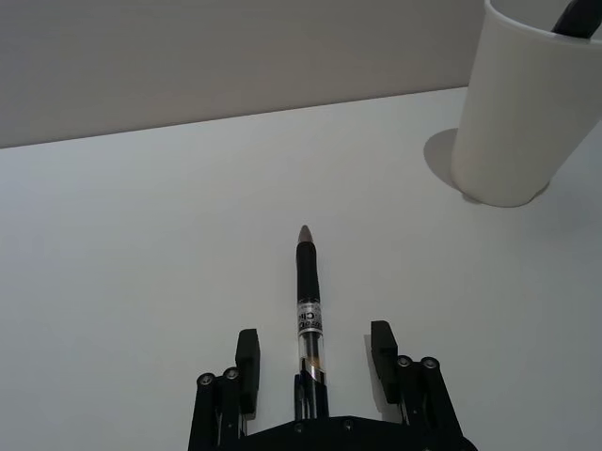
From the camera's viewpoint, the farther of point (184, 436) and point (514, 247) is point (514, 247).
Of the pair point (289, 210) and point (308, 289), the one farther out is point (289, 210).
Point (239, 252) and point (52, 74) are 175 mm apart.
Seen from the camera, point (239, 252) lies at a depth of 210 mm.
